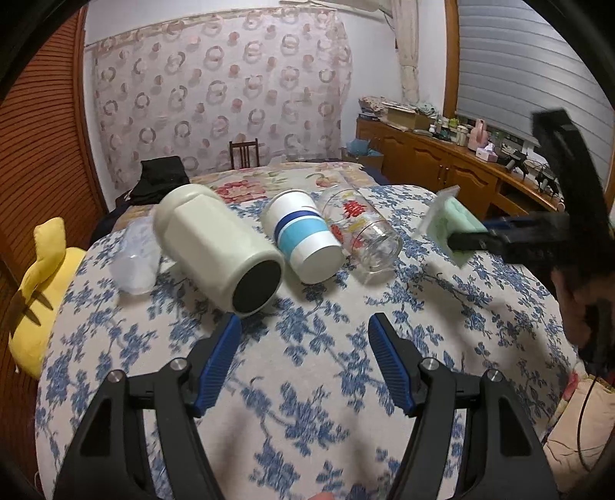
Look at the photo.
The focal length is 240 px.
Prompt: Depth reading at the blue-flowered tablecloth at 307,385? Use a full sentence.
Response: Judging by eye, the blue-flowered tablecloth at 307,385 is 6.1 inches from the camera.

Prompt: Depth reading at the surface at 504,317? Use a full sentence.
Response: Judging by eye, the surface at 504,317 is 7.6 inches from the camera.

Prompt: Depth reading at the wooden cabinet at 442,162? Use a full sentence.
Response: Judging by eye, the wooden cabinet at 442,162 is 48.2 inches from the camera.

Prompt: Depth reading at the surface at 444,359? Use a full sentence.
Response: Judging by eye, the surface at 444,359 is 6.5 inches from the camera.

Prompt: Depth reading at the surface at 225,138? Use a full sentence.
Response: Judging by eye, the surface at 225,138 is 67.8 inches from the camera.

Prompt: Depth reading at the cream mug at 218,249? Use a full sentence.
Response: Judging by eye, the cream mug at 218,249 is 6.7 inches from the camera.

